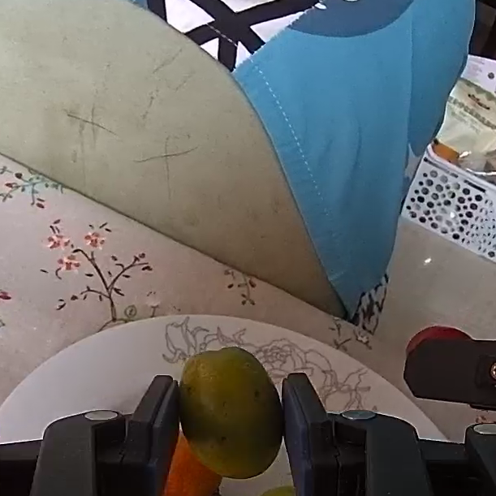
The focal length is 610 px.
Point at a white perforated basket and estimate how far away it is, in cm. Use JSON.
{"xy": [448, 200], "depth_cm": 114.4}
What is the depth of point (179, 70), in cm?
28.5
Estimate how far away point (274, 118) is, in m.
0.274
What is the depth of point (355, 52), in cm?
25.4
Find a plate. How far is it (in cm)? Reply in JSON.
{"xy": [105, 369], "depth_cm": 23.8}
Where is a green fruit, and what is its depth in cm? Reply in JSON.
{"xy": [232, 417], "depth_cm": 14.0}
